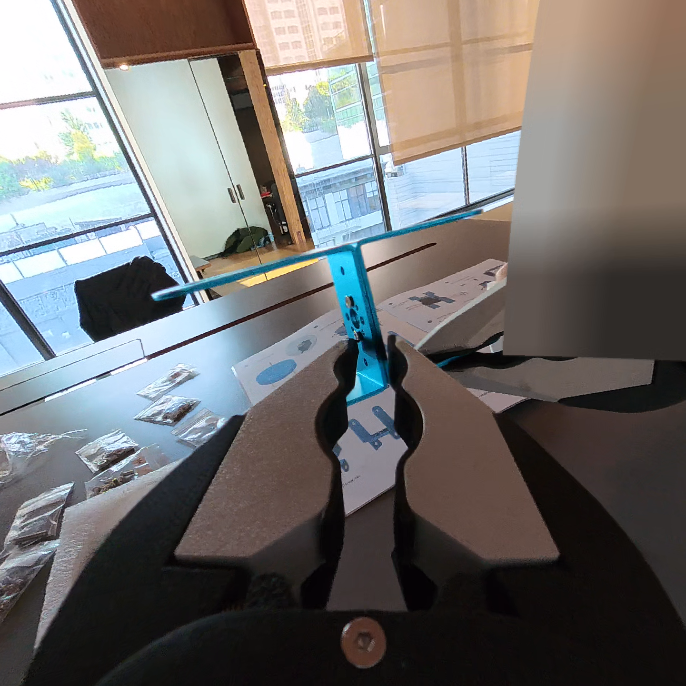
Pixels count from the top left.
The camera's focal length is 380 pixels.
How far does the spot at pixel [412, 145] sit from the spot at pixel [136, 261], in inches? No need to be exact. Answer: Roughly 111 in in a straight line.
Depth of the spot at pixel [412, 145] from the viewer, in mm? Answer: Roughly 3993 mm from the viewpoint.
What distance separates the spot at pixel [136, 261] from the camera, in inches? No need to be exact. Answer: Somewhere near 104 in.
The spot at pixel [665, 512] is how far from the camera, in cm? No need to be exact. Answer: Around 18 cm.
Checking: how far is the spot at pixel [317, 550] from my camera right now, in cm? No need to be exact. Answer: Roughly 7 cm.
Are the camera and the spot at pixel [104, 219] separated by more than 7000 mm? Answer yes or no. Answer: No
